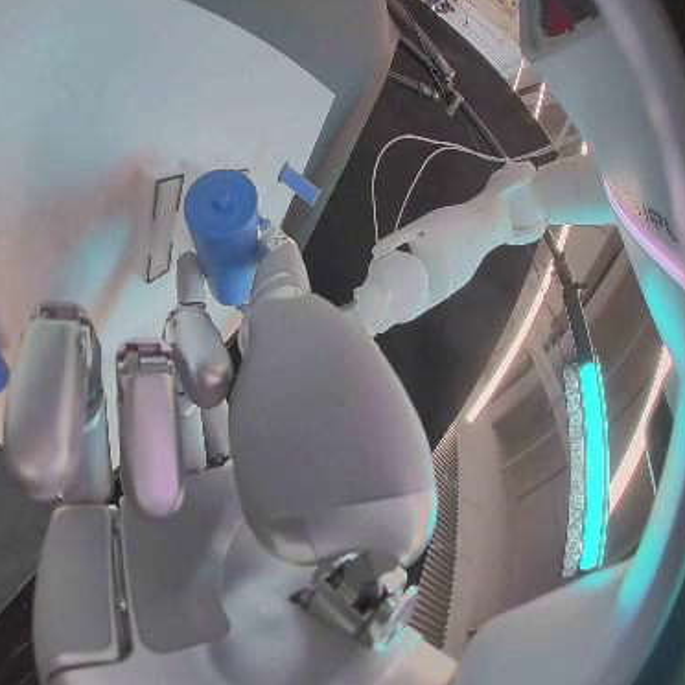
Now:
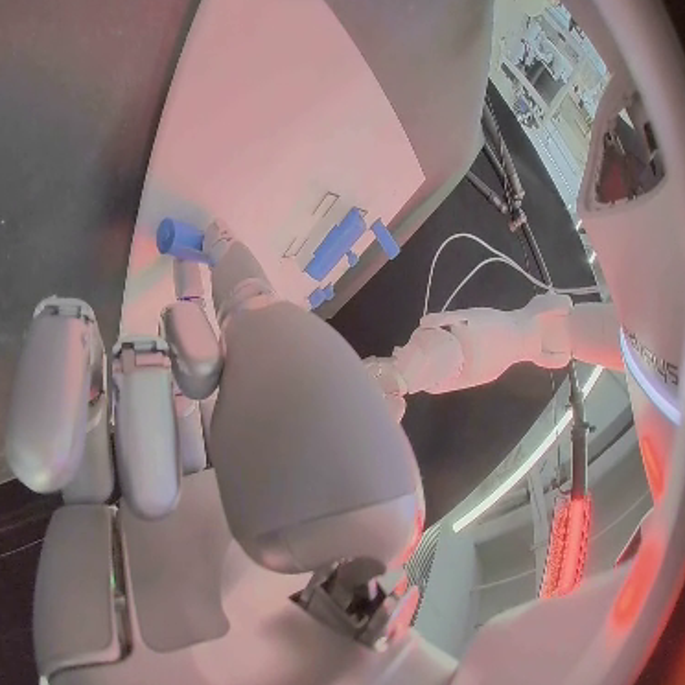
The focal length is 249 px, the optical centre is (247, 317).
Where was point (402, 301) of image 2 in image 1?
[353, 232]
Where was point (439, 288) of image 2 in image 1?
[386, 206]
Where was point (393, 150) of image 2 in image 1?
[262, 77]
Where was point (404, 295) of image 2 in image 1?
[354, 226]
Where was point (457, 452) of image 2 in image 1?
[449, 354]
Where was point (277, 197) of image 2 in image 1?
[89, 233]
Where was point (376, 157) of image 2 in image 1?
[238, 96]
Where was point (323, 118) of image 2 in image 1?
[90, 98]
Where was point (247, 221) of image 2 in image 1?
[67, 283]
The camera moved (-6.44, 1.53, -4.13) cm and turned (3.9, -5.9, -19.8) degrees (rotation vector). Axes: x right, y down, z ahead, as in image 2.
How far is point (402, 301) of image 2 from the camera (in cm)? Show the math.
Match in image 1: (353, 232)
Lens distortion: too large to triangulate
Depth by eye: about 74.1 cm
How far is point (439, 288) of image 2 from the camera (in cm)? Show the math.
Match in image 1: (386, 206)
Lens distortion: too large to triangulate
Depth by eye: about 64.6 cm
